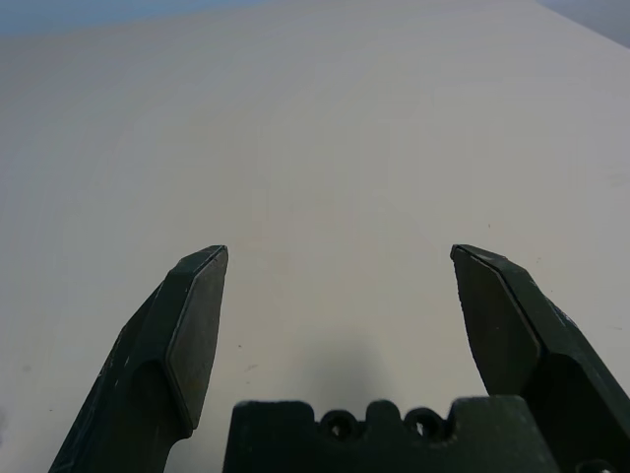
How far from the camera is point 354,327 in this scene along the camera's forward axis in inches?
8.30

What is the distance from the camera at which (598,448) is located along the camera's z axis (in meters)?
0.07

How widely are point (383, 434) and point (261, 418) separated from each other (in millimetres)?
19

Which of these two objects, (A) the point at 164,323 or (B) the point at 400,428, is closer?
(B) the point at 400,428

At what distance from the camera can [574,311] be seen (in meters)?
0.20

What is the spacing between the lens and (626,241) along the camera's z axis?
23.5 centimetres

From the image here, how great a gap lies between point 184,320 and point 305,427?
0.04m

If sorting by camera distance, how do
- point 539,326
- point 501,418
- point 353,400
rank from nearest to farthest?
point 501,418 < point 539,326 < point 353,400

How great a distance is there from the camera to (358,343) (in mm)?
203

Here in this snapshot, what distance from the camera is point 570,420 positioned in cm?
7.5

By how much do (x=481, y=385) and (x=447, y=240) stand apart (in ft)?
0.32

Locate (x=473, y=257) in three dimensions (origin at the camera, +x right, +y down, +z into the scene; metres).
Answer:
(0.049, 0.007, 0.114)

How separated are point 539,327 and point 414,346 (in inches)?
4.81

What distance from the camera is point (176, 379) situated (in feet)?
0.26

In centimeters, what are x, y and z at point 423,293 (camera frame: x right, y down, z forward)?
(6.6, 3.4, 22.4)

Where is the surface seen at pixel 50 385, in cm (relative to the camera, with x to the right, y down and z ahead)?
(-13.8, 8.1, 20.5)

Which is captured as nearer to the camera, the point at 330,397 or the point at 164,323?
the point at 164,323

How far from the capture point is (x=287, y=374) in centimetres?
19.5

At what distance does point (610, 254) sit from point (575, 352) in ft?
0.65

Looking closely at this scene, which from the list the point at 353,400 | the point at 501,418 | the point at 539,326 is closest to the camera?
the point at 501,418

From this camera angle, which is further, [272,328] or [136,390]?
[272,328]

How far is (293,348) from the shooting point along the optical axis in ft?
0.68
